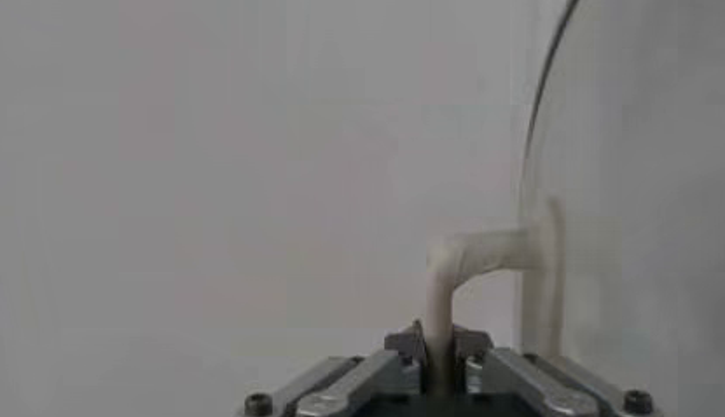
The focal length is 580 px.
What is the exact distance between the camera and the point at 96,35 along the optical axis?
1.722 feet

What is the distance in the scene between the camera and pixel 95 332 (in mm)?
554

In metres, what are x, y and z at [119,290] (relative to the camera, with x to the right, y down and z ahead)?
(-0.224, 0.076, 0.546)

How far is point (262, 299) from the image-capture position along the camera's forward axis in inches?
20.88

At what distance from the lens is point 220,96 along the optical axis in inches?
20.33

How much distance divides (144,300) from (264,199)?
0.492 feet

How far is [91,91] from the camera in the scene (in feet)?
1.739

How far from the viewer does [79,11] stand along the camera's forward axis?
525 mm

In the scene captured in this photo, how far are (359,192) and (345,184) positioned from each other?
0.015 m

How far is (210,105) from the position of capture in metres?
0.518

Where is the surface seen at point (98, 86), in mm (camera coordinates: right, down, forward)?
(-236, -109, 529)

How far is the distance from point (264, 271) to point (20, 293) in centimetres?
23.3

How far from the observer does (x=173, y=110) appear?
1.717 feet

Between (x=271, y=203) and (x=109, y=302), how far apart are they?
0.598 feet

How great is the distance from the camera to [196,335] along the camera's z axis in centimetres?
54.3

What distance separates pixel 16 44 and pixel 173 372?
0.329 meters

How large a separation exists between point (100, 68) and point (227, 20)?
0.124 m

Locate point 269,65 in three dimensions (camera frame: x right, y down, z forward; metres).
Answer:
(-0.080, -0.125, 0.508)
